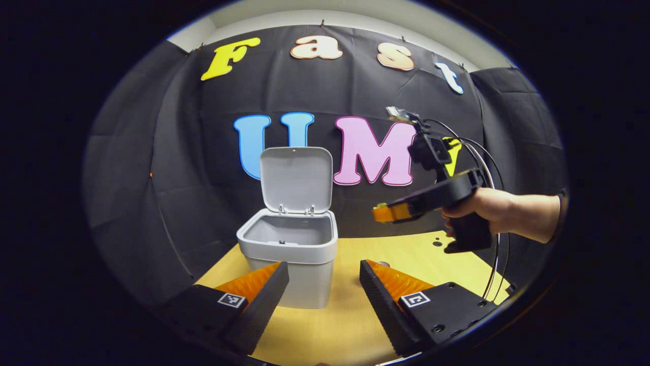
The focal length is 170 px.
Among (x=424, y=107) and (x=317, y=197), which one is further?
(x=424, y=107)

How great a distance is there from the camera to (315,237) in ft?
1.538

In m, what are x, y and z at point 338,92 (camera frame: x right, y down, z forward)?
(0.056, -0.423, 0.532)

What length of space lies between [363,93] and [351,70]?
0.133m

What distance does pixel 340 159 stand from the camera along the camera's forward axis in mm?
629

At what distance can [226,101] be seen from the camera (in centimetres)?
52.1

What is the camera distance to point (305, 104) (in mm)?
550

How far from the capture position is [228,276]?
43.3 centimetres

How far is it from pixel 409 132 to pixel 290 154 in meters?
0.507

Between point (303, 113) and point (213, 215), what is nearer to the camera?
point (303, 113)

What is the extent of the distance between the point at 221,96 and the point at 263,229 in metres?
0.675

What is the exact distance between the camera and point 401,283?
8.8cm

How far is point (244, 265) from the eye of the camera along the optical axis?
0.521m

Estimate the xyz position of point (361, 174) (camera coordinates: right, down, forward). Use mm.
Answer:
(152, -65, 651)

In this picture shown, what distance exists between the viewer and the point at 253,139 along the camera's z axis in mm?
588

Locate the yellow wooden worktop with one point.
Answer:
(335, 325)

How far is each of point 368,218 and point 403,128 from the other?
485mm

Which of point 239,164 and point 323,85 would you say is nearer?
point 323,85

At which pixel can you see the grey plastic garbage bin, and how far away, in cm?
[288,249], 25.4 cm
